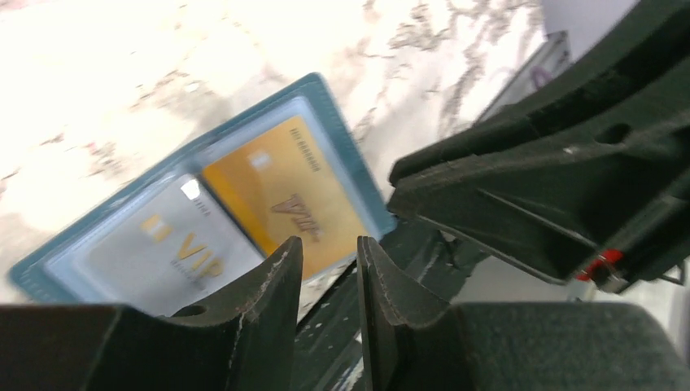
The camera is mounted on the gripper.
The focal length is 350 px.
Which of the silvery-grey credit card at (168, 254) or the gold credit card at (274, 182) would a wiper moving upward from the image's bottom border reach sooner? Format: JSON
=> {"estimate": "the silvery-grey credit card"}
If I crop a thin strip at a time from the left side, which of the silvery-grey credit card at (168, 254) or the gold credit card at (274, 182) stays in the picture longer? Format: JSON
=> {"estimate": "the gold credit card"}
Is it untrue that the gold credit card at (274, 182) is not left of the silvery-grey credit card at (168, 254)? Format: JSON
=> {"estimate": "no"}
